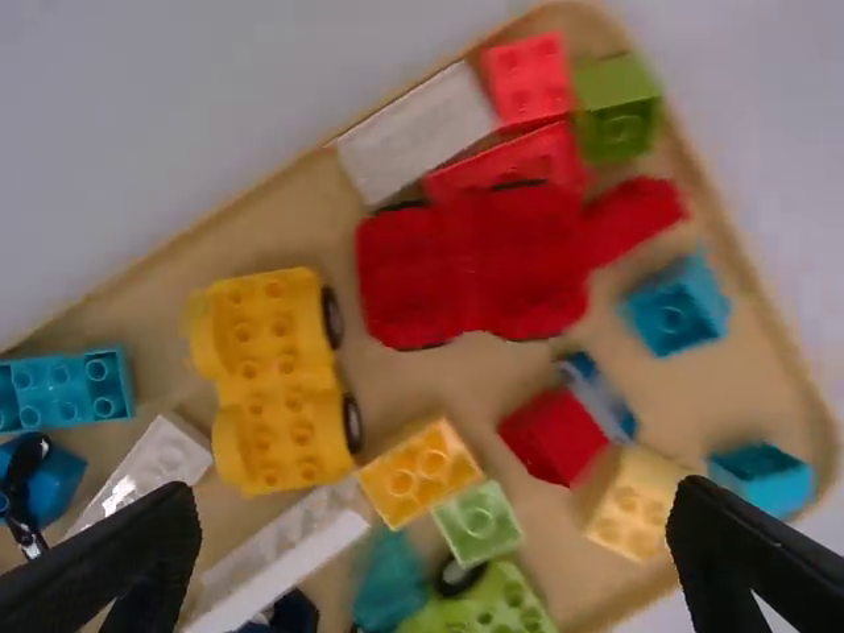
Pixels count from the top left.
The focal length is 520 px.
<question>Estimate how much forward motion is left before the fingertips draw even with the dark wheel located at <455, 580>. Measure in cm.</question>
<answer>9.2cm.</answer>
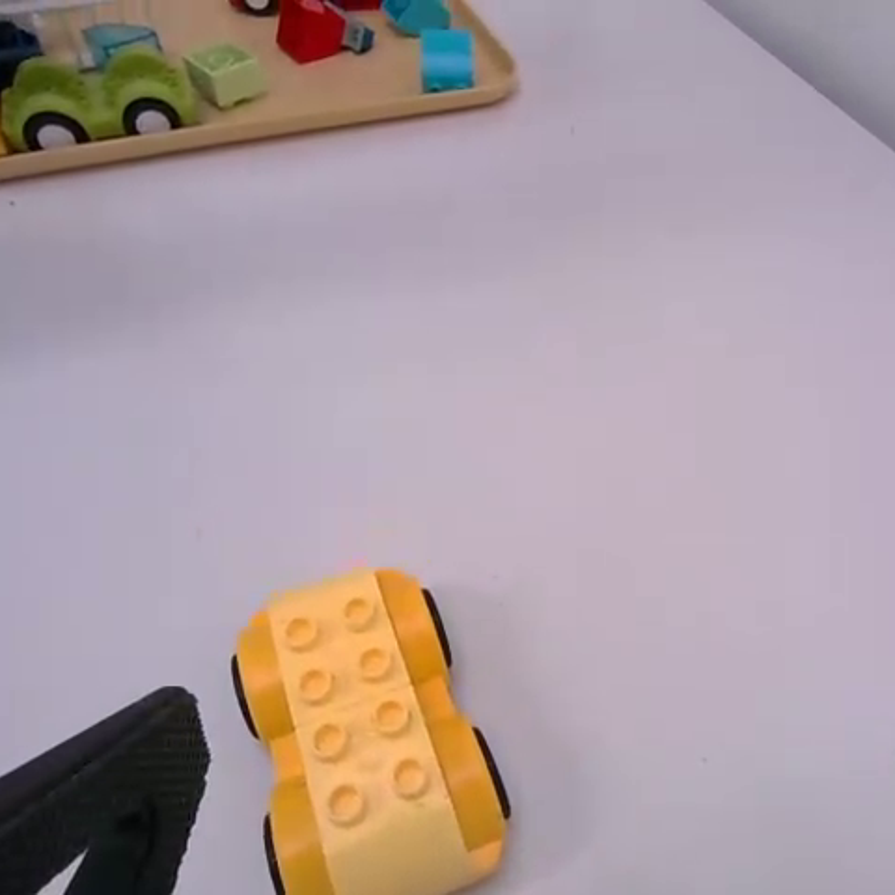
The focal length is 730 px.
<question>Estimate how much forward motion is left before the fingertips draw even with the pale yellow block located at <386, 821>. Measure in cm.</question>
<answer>5.0cm.</answer>
